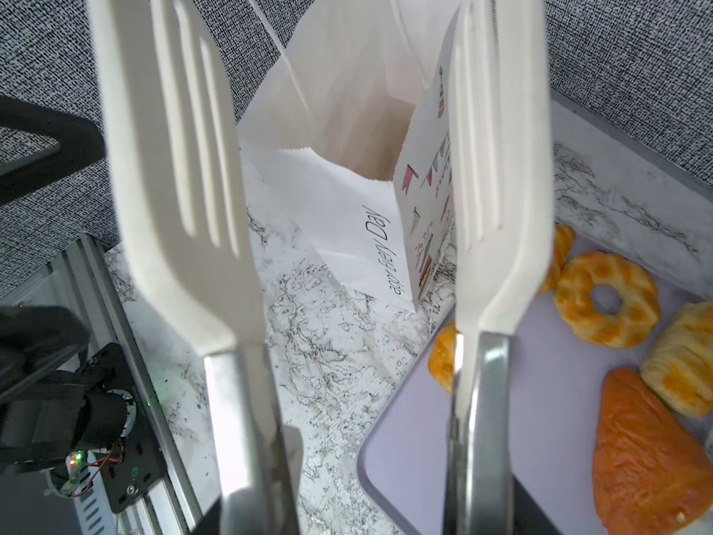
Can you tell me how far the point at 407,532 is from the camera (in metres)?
0.334

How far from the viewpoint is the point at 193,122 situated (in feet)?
0.209

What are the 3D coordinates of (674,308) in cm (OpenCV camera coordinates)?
(35.7, 4.3, 34.4)

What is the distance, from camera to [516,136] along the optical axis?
0.192 feet

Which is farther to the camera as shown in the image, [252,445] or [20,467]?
[20,467]

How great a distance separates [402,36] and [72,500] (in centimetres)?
64.8

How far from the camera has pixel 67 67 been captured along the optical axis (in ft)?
1.480

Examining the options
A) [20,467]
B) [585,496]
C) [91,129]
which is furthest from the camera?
[20,467]

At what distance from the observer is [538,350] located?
0.366 m

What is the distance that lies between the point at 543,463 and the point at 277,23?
702mm

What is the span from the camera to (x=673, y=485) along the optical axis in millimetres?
267

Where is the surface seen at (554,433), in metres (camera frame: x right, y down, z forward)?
(0.212, 0.165, 0.336)

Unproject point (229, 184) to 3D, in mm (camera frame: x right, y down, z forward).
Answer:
(-26, -16, 69)

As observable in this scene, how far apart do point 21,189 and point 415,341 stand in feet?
1.172

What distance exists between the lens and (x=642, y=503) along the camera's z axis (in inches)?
10.75

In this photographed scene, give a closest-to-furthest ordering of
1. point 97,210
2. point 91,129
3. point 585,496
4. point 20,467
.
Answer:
point 91,129 → point 585,496 → point 20,467 → point 97,210

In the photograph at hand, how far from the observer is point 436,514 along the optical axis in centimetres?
33.8

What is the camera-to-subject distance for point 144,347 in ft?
1.624

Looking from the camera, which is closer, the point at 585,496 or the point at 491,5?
the point at 491,5

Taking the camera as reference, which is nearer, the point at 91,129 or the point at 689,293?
the point at 91,129

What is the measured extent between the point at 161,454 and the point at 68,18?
0.518 metres

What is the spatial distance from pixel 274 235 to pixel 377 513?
1.205 feet

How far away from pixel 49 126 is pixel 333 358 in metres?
0.343
